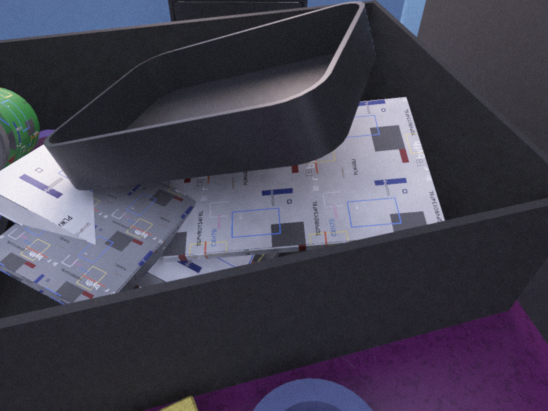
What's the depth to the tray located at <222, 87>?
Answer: Somewhere near 489 millimeters.
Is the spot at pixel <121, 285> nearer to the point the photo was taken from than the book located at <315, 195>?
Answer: yep
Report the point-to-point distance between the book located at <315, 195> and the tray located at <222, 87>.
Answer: ~169 millimeters
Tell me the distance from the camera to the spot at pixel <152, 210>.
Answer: 413 millimeters.
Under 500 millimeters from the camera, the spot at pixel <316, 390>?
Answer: yep
